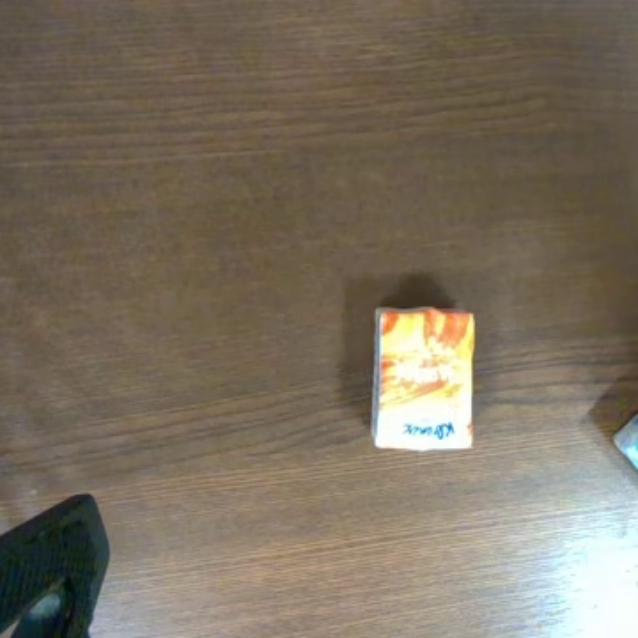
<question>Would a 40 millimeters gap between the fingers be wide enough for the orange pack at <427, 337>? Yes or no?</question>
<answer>no</answer>
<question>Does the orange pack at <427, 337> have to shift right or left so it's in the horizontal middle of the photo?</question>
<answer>left</answer>
